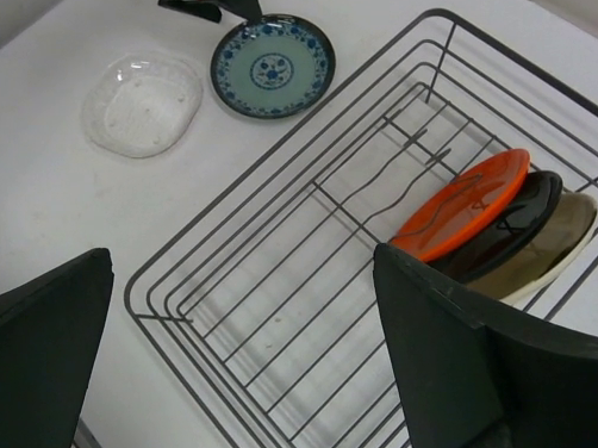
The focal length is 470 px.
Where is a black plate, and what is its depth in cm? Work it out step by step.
Pixel: (514, 228)
Edge pixels: (494, 219), (521, 248)
Size in the image = √((521 − 494)² + (248 − 219)²) = 40 px
Actual size ≈ 3.0 cm
Distance from the camera = focal length × actual size ÷ size in the image = 470 × 3.0 ÷ 40 = 35.2 cm
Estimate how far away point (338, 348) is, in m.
0.457
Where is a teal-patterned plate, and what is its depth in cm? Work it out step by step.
Pixel: (273, 66)
Edge pixels: (214, 89), (330, 45)
Size in the image = √((330 − 214)² + (89 − 45)²) = 124 px
Actual size ≈ 14.9 cm
Distance from the camera = focal length × actual size ÷ size in the image = 470 × 14.9 ÷ 124 = 56.5 cm
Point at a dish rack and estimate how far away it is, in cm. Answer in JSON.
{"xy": [254, 304], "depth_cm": 48.0}
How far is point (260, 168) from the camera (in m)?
0.533
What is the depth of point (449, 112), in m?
0.529
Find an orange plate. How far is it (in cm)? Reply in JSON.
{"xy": [468, 203], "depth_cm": 39.0}
